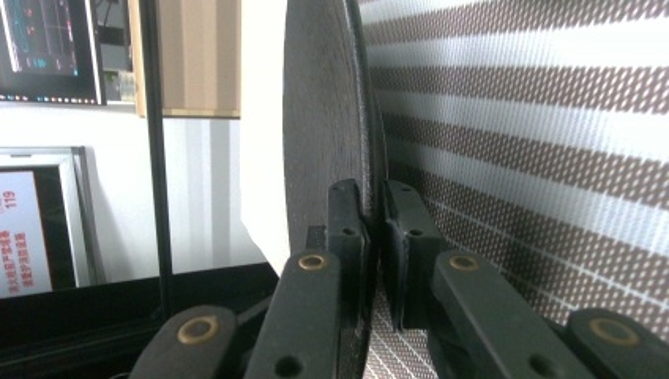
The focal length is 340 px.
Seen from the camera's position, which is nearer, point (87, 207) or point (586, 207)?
point (586, 207)

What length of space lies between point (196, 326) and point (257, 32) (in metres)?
0.346

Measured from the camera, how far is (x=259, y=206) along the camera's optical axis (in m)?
0.383

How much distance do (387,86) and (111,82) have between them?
1770mm

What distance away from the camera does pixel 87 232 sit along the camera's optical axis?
47.61 inches

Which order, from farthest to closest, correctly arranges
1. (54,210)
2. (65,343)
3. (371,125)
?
1. (54,210)
2. (65,343)
3. (371,125)

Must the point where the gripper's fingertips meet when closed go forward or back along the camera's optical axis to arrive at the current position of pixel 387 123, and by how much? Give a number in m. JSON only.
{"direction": "forward", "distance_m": 0.064}

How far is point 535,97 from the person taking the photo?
110 millimetres

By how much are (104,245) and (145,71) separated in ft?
2.250

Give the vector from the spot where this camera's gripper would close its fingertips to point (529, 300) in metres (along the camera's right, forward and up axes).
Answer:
(0.057, 0.003, -0.030)

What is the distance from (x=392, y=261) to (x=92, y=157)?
139.7 cm

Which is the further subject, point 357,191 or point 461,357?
point 357,191

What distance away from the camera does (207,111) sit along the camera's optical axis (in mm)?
1352

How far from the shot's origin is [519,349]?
0.048 m

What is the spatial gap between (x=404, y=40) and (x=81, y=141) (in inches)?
52.77

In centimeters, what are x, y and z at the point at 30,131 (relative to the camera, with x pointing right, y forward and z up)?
(-97.3, 108.6, 18.5)

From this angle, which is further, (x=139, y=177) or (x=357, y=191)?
(x=139, y=177)

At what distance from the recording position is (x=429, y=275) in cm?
7.6

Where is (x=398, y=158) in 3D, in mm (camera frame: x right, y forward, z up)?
(32, 172, 16)

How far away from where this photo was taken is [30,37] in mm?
1347

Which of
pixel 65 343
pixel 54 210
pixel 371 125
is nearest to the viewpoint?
pixel 371 125

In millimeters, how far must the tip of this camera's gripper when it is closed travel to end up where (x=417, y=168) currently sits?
58

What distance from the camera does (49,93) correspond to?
140.4 centimetres

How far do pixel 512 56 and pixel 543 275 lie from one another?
0.074 metres

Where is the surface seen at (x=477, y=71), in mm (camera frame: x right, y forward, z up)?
(53, 128, 44)

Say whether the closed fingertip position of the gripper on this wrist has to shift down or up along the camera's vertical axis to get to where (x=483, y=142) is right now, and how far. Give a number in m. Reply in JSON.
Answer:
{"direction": "up", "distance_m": 0.025}

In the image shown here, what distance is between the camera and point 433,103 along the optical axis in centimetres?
14.9
